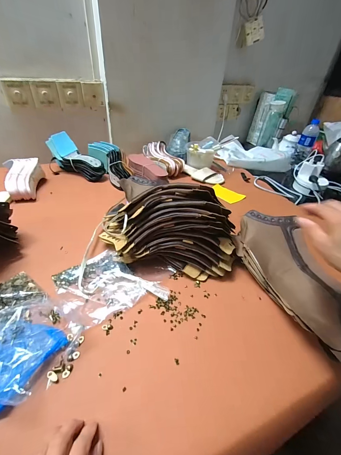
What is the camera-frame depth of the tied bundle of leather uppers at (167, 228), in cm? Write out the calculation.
Opposite edges: (104, 217), (234, 248)
Real size across the line of sight ~ 29.9 cm
Apparent size = sqrt((234 - 104)**2 + (248 - 217)**2) = 134 px
Focal length ~ 220 px
Depth = focal length * real size / apparent size = 220 * 29.9 / 134 = 49.1 cm
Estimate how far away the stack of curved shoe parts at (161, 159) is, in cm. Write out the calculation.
Opposite edges: (147, 143), (181, 173)
Real size across the line of sight ~ 18.1 cm
Apparent size = sqrt((181 - 147)**2 + (173 - 143)**2) = 45 px
Depth = focal length * real size / apparent size = 220 * 18.1 / 45 = 88.5 cm
